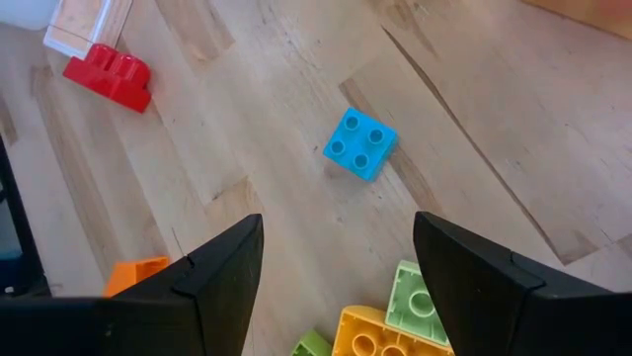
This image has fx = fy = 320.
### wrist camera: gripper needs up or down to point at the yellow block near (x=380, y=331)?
Direction: down.

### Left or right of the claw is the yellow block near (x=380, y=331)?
Should be right.

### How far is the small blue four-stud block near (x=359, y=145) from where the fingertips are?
Something like 84mm.

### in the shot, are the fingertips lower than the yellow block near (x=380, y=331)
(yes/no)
No.

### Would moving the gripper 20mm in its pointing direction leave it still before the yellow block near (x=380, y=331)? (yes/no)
yes

